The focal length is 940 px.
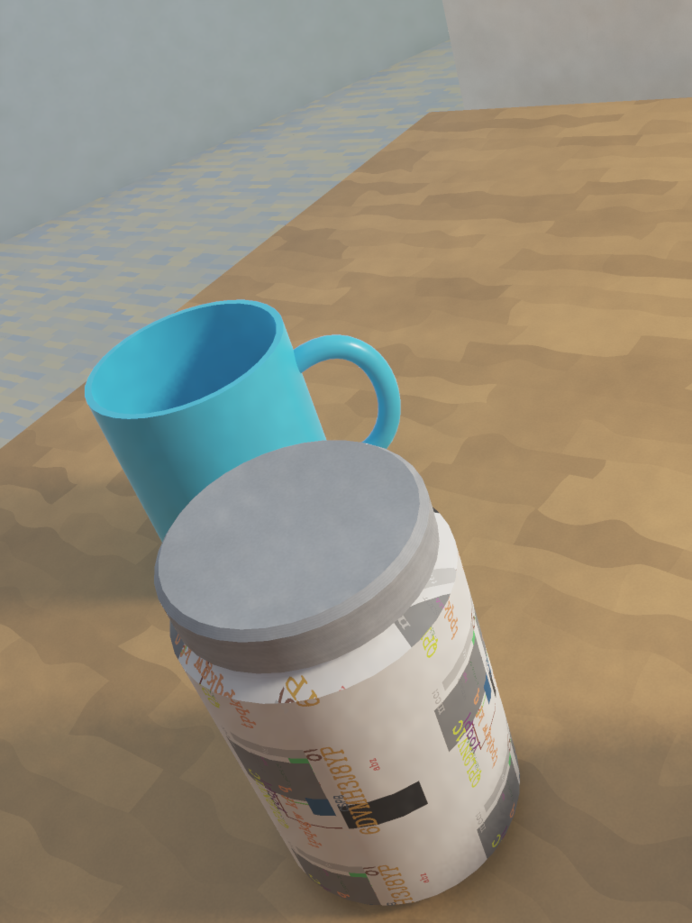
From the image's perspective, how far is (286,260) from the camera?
67.0 cm

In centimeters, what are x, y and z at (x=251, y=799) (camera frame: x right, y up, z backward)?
(-3.2, -11.5, -32.0)

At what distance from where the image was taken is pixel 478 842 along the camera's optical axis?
0.267m

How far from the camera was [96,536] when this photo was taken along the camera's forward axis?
0.467 m

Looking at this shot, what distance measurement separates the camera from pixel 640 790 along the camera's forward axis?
283mm

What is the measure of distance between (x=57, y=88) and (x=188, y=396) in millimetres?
3303

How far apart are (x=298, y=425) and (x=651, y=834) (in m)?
0.194

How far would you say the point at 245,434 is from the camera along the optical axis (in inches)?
14.10

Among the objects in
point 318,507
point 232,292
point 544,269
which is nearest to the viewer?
point 318,507

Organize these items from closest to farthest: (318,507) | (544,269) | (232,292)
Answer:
1. (318,507)
2. (544,269)
3. (232,292)

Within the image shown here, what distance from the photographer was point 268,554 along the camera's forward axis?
0.228 meters

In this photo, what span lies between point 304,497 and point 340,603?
42mm

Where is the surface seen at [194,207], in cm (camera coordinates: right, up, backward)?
(-51.1, 85.4, -315.7)

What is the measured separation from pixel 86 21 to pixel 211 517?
3508 mm

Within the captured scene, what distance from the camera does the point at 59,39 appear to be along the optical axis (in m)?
3.256

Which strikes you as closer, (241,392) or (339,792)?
(339,792)

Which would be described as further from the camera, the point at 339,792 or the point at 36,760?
the point at 36,760

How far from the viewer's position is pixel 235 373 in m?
0.429

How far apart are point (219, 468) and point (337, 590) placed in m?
0.159

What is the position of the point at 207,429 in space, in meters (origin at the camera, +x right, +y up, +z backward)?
(-0.052, 0.012, -0.351)

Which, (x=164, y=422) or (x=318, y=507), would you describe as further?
(x=164, y=422)

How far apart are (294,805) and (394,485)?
0.089 metres

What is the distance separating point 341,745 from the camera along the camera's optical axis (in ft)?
0.741
